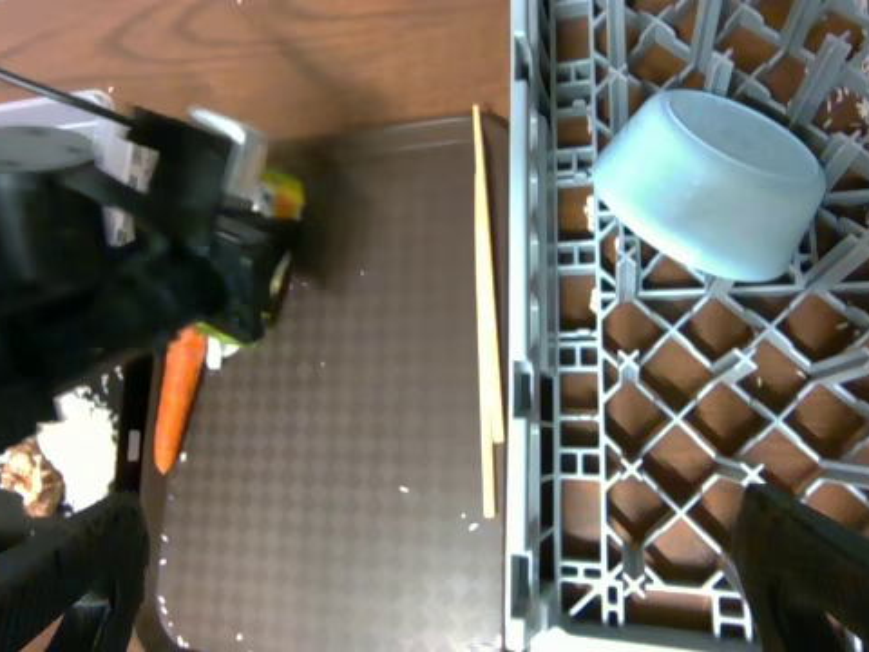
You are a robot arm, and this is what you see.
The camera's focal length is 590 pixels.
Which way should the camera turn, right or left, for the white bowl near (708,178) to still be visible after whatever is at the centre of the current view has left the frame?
Right.
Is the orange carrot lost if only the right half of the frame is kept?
Yes.
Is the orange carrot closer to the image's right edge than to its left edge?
No.
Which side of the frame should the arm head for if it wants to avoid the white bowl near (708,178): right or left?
Left.
